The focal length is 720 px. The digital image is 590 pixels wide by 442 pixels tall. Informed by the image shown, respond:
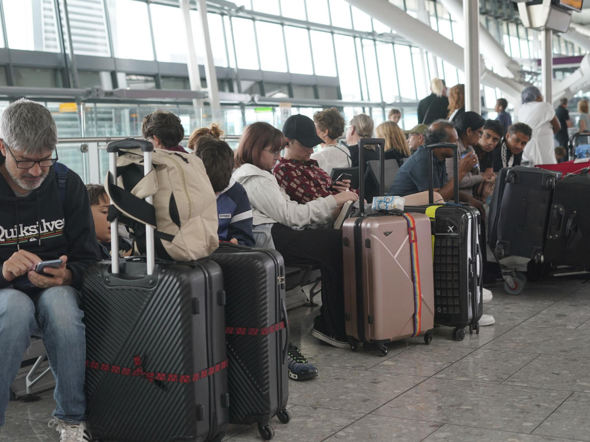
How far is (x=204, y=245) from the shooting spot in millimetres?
2414

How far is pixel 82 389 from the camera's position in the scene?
2.43 m

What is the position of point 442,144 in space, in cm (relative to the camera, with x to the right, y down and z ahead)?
(81, -42, 401)

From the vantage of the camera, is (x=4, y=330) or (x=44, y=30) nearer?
(x=4, y=330)

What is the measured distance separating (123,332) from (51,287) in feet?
0.97

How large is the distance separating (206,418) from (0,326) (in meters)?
0.71

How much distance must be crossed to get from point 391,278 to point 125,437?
1.60 meters

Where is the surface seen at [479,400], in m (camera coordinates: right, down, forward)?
(0.73, 0.71, 2.88)

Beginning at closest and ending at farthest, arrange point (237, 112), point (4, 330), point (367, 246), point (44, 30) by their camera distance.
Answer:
point (4, 330)
point (367, 246)
point (237, 112)
point (44, 30)

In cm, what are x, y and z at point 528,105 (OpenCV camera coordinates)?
(267, -132, 831)

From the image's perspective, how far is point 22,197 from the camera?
96.1 inches

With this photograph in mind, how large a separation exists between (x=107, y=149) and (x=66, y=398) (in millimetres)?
840

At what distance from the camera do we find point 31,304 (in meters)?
2.37

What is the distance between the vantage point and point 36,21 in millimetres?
15062

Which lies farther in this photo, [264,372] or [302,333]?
[302,333]

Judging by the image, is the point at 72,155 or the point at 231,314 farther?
the point at 72,155

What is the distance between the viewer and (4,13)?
579 inches

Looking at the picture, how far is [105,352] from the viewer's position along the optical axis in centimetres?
242

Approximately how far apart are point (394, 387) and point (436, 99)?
5887 millimetres

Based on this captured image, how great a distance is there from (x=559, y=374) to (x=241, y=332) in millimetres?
1536

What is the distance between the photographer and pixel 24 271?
2.31m

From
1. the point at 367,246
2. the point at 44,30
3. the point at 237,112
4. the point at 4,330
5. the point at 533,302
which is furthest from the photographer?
the point at 44,30

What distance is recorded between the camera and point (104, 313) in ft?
7.91
